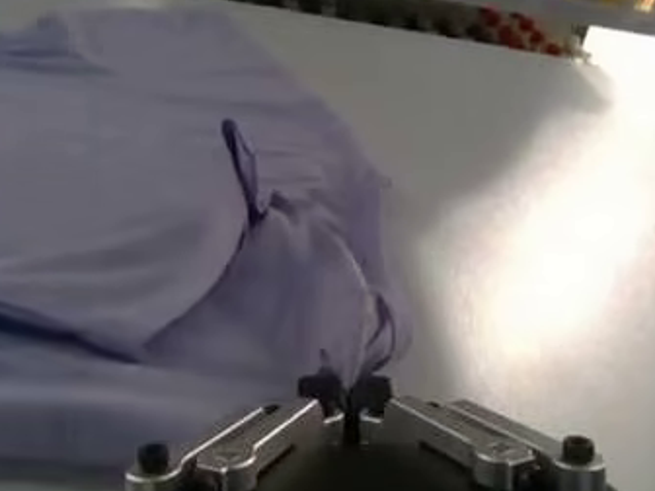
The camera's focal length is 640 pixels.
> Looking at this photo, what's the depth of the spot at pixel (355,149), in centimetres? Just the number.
37.3
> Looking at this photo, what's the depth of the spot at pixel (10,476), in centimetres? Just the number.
18.5
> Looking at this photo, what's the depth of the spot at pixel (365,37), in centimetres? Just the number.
55.8
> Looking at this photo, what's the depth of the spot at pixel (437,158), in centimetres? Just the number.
40.0
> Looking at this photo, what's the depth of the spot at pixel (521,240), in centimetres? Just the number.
34.2
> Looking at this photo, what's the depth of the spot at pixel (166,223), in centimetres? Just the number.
27.4
